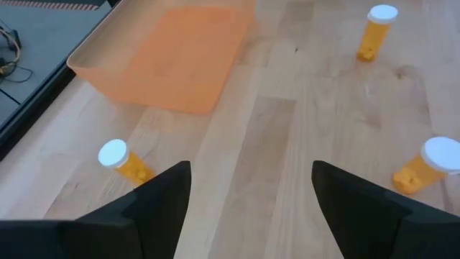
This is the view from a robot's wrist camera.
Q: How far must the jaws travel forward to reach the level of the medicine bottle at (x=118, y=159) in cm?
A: Close to 8.2 centimeters.
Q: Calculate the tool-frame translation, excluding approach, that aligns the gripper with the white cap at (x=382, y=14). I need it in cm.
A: Move 15.4 centimeters right and 9.0 centimeters up to align with the white cap at (x=382, y=14).
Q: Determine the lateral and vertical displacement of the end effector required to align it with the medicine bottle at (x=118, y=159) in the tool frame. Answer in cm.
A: To center the medicine bottle at (x=118, y=159) on the tool axis, the gripper moves 10.7 centimeters left and 3.5 centimeters down.
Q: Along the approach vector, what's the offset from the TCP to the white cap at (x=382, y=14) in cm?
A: The white cap at (x=382, y=14): 18.4 centimeters.
